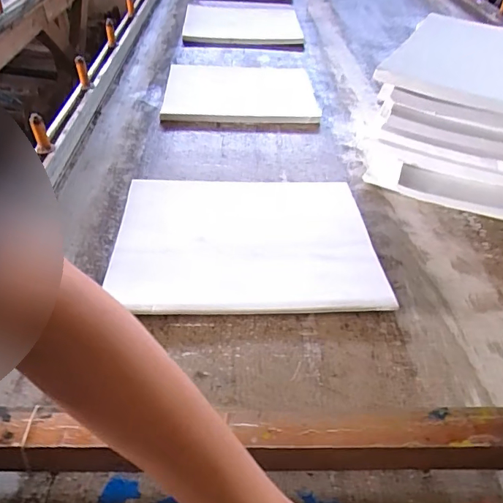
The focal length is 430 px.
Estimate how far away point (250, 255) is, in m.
0.461
